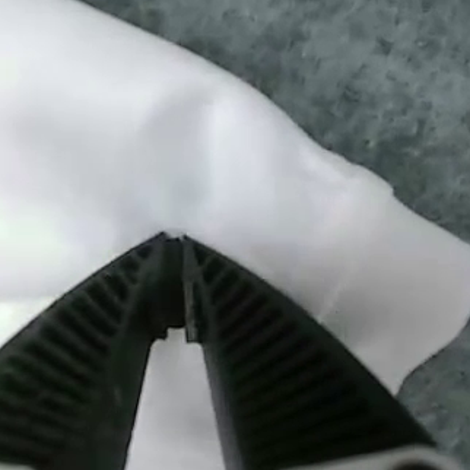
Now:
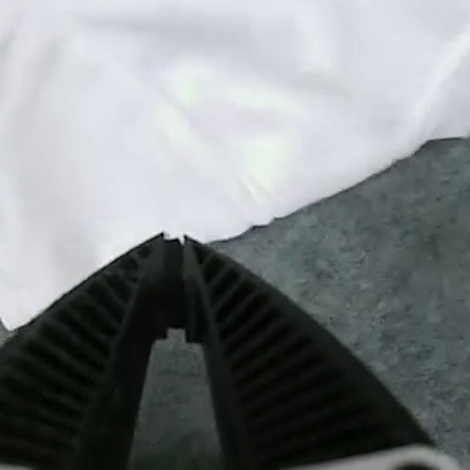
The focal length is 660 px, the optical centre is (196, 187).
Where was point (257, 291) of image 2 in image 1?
on the gripper
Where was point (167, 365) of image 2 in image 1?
out of view
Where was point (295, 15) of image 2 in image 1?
hidden
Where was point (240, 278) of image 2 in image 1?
on the gripper
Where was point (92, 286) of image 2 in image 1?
on the gripper
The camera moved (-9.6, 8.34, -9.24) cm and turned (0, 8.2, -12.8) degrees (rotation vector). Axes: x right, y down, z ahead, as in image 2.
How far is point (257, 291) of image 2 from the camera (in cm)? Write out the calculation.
Match in image 1: it moves with the camera, so can't triangulate
Depth by eye ≈ 11.3 cm
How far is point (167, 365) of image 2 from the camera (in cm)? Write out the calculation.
Match in image 1: out of view, so can't triangulate
Depth by eye ≈ 26.9 cm
